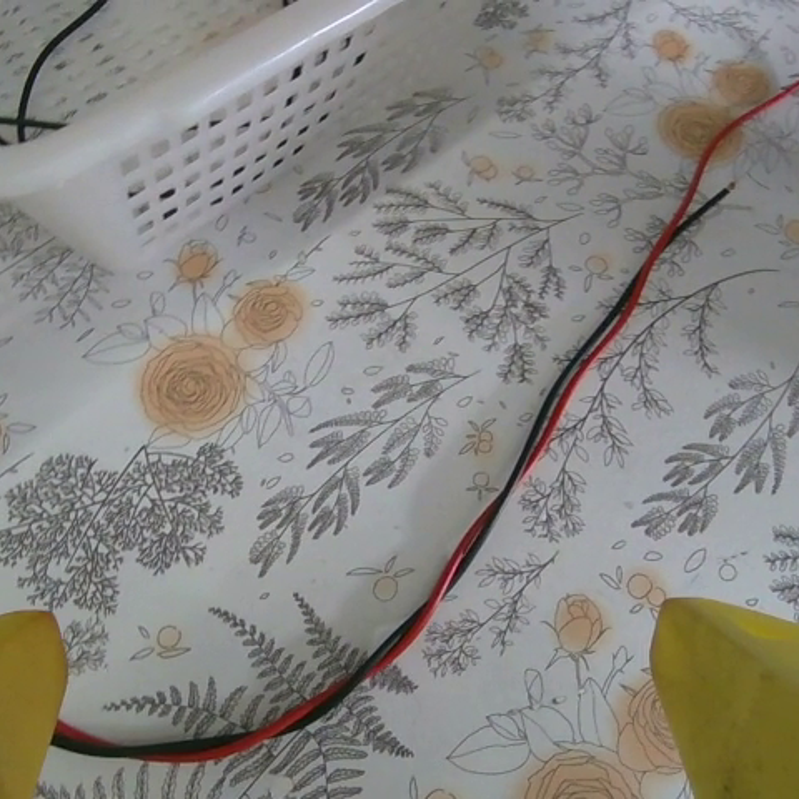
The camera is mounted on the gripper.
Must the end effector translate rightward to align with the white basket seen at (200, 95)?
No
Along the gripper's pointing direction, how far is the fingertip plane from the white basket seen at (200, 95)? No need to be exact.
The white basket seen at (200, 95) is 0.11 m ahead.
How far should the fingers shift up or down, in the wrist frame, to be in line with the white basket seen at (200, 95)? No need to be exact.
About 0.07 m up.
